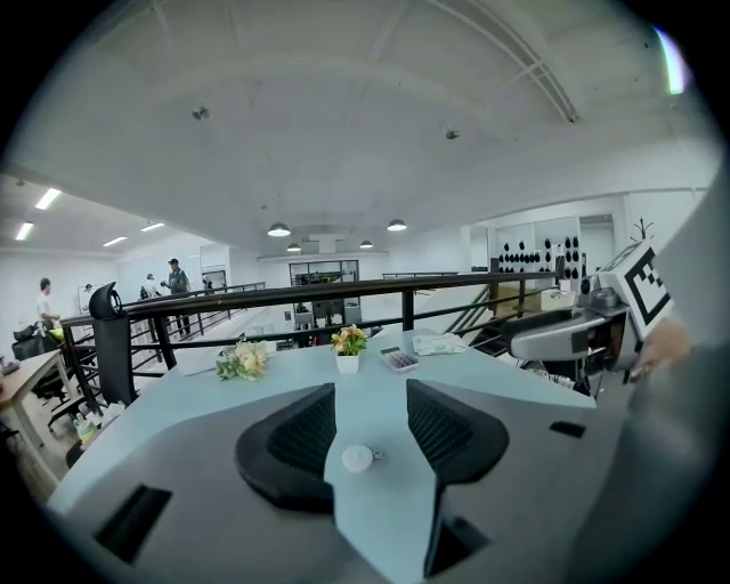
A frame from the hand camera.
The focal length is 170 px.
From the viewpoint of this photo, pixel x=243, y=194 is 9.5 feet away.
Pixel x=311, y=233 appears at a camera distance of 18.2 feet.
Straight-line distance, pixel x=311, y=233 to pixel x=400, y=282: 18.0 feet.
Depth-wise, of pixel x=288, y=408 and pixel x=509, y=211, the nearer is pixel x=288, y=408.
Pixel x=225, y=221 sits 9.7 feet from the camera.
